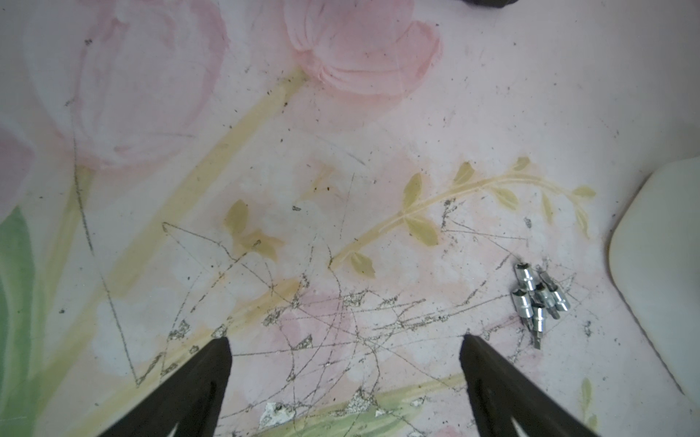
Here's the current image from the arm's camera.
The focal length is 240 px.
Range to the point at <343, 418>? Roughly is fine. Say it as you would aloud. One hundred fifty-five millimetres
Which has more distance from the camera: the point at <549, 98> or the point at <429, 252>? The point at <549, 98>
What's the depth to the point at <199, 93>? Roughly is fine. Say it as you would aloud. One hundred thirty-six millimetres
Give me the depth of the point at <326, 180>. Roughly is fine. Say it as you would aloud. One hundred fifty-five millimetres
